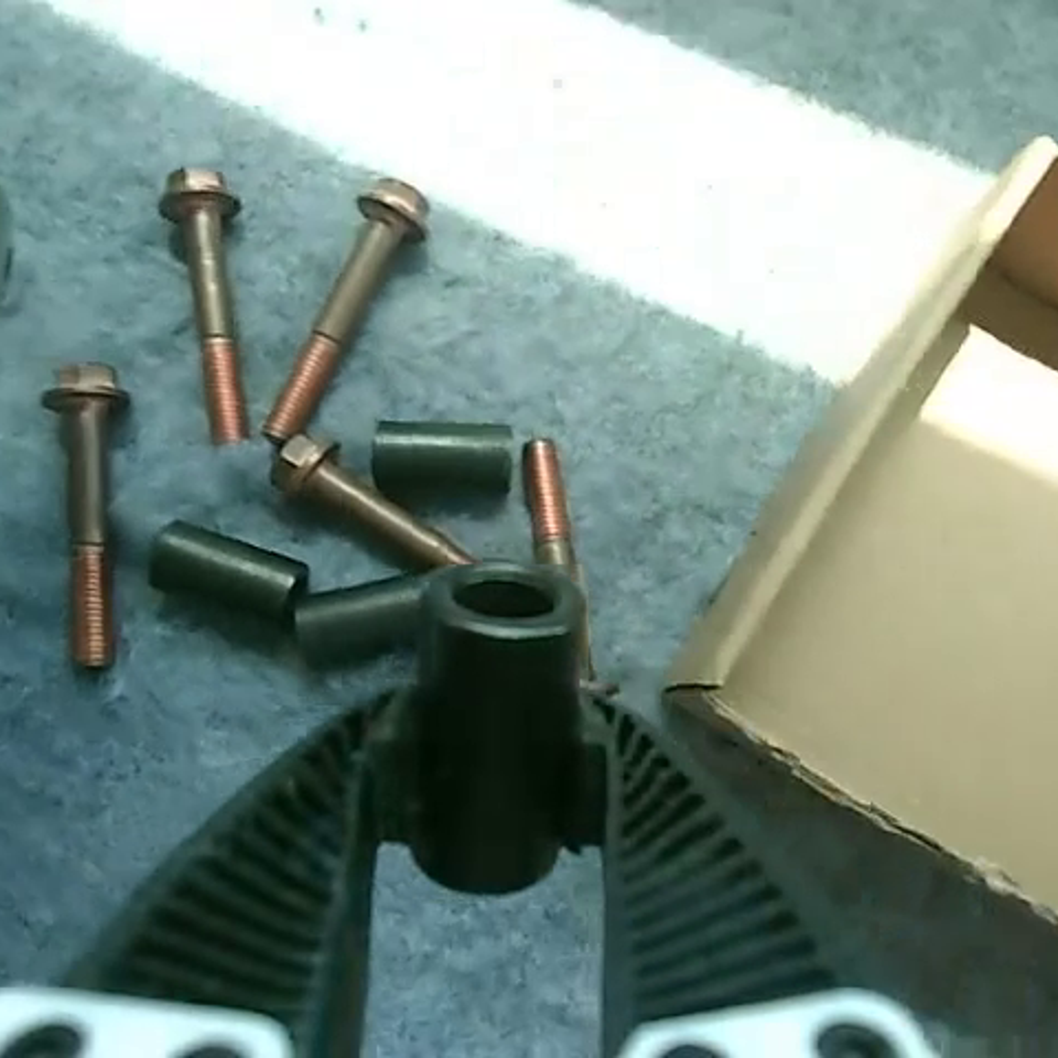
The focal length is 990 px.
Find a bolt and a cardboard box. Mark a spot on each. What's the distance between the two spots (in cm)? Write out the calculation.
Bolt: at (393, 208), depth ≈ 25.7 cm
Cardboard box: at (966, 618), depth ≈ 25.8 cm
Difference across the image ≈ 18.2 cm
Depth difference = 25.8 - 25.7 = 0.1 cm
Total distance = √(difference across the image² + depth difference²) = √(18.2² + 0.1²) = 18.2 cm
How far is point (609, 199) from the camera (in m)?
0.279
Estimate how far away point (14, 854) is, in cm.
23.3
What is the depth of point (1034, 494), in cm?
26.6
